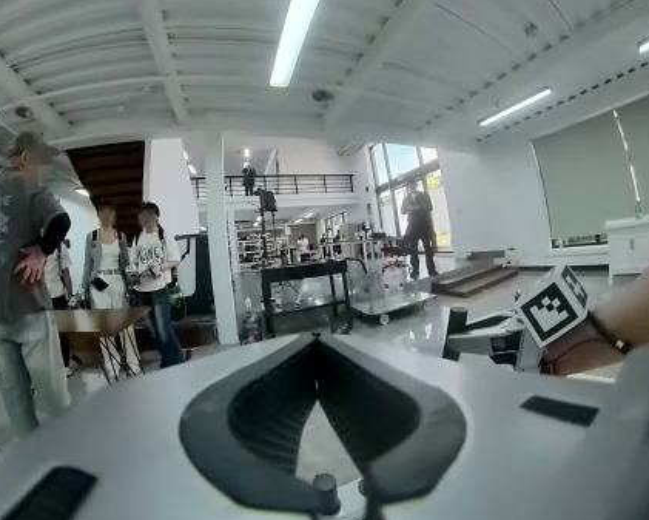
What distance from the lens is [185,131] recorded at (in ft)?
7.738

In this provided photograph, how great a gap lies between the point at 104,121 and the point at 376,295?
429.8cm

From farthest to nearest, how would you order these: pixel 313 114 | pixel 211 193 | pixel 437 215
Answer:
pixel 437 215, pixel 313 114, pixel 211 193

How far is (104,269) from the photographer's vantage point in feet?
5.421

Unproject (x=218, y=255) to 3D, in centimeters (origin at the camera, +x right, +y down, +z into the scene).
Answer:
(-123.1, -3.0, 256.7)

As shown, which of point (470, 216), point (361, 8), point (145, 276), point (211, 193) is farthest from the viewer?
point (470, 216)

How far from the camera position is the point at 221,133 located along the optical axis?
2.493 metres

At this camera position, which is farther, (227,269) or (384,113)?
(384,113)

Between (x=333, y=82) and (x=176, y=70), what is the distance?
1.718 meters

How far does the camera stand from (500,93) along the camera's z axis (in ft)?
7.710

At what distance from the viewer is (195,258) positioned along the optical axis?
9.299 feet

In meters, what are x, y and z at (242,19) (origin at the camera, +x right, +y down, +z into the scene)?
(-0.637, -1.865, 1.179)

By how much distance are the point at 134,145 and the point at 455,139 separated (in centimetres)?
573.0

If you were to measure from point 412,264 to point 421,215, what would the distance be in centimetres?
92.0

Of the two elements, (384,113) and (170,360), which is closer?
(170,360)

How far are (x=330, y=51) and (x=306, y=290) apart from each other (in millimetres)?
2782

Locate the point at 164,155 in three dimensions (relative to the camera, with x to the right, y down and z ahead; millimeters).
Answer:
(-2392, -1488, 2787)

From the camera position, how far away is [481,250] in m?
4.961

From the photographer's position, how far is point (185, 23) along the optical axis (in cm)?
107.7

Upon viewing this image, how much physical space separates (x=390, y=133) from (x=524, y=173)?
9.616 feet

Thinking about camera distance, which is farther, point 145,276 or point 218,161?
point 218,161

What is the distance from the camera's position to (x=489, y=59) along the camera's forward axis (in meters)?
1.726

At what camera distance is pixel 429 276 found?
13.029 feet
